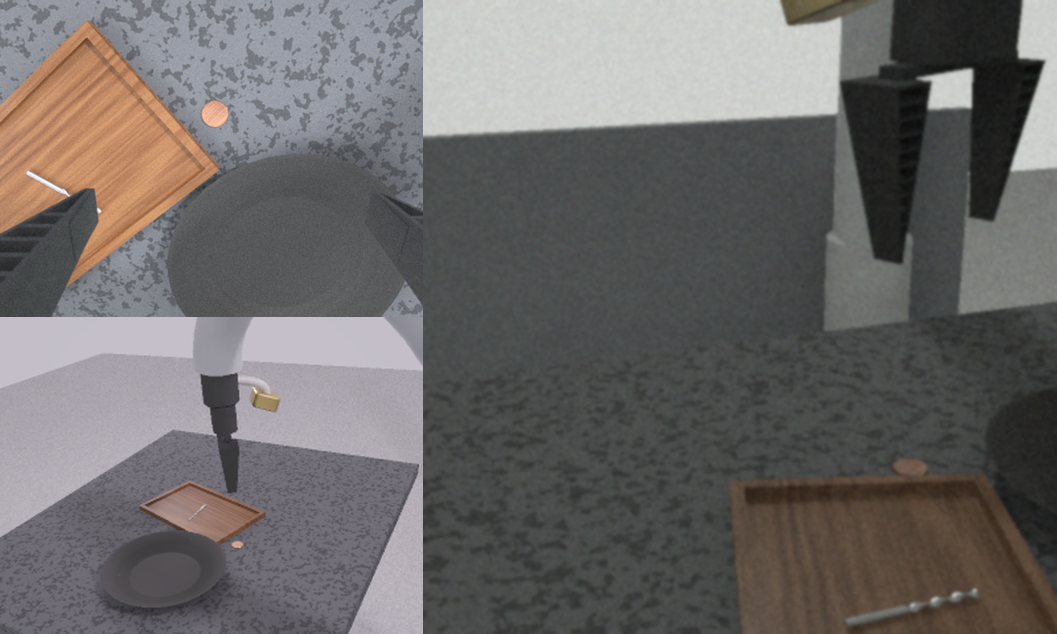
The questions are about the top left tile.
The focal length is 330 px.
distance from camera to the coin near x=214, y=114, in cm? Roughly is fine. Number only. 26
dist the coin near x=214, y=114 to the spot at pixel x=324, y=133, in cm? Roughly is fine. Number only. 9
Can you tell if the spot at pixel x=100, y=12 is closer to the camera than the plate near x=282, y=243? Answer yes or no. yes
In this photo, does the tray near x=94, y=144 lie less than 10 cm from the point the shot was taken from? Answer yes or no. no
